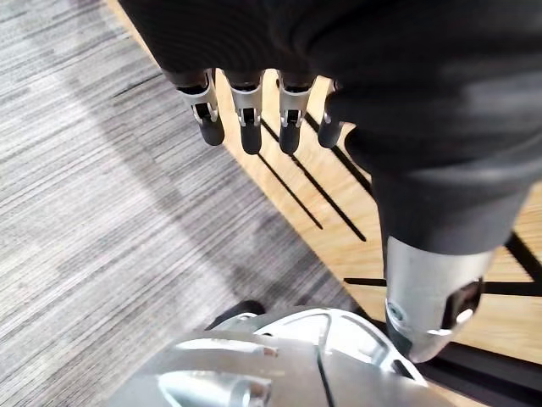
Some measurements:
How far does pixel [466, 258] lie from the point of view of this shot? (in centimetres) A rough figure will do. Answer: 7
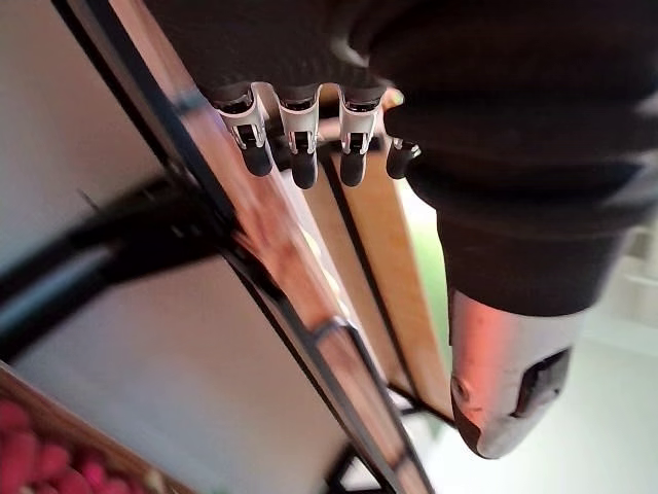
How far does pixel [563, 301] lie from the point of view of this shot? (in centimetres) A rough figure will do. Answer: 7
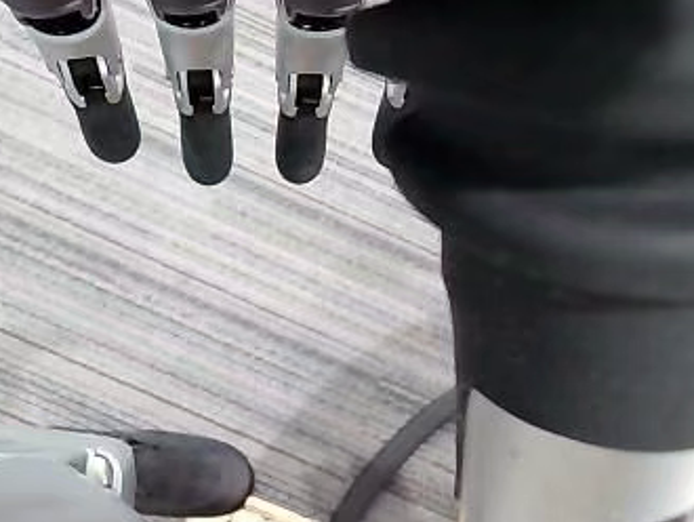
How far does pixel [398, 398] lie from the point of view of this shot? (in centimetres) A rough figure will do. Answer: 58
